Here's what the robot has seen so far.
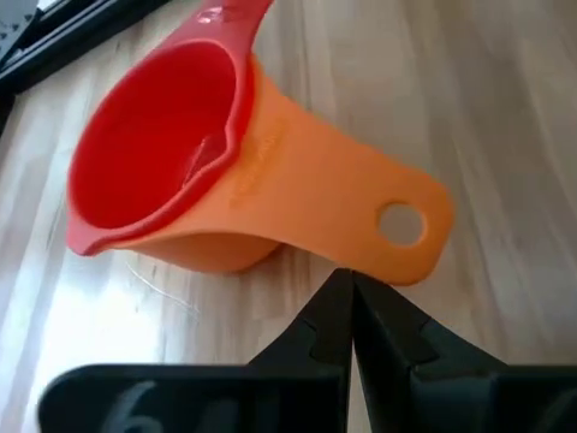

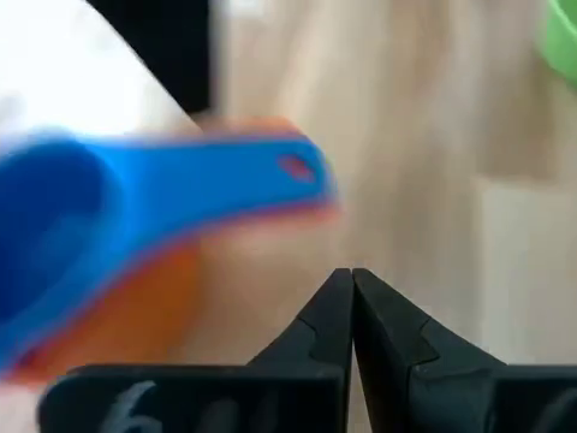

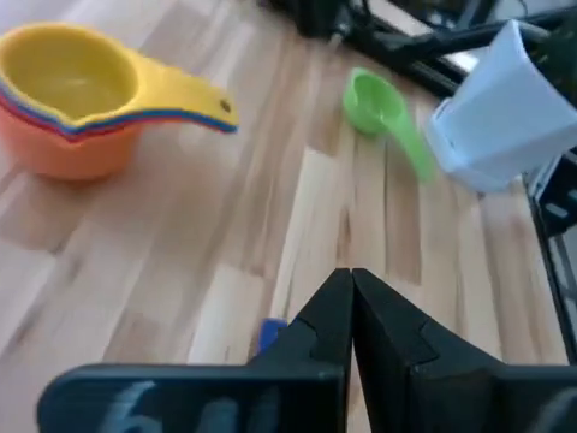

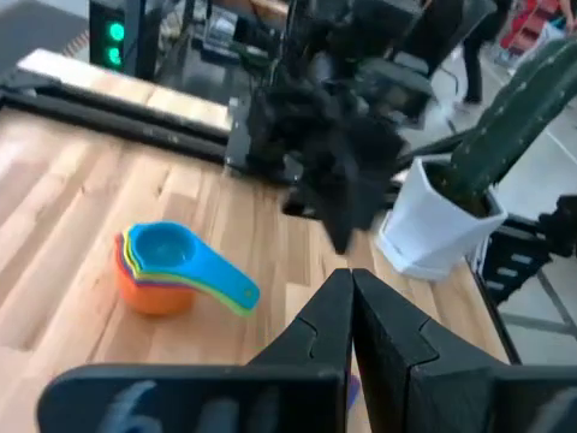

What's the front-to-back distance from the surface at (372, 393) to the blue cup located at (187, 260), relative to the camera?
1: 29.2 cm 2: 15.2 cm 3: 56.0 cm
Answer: 1: 29.2 cm
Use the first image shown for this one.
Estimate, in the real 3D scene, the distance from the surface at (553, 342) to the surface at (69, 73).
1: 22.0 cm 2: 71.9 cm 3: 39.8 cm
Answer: 3: 39.8 cm
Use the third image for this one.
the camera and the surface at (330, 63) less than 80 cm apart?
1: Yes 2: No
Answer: 1: Yes
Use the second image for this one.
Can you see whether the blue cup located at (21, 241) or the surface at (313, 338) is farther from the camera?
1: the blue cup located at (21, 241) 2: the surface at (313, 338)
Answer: 1: the blue cup located at (21, 241)
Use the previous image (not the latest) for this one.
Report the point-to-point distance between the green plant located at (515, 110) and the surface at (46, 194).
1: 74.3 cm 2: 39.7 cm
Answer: 2: 39.7 cm
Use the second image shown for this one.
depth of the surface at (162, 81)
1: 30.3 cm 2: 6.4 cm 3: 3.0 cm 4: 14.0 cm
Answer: 4: 14.0 cm
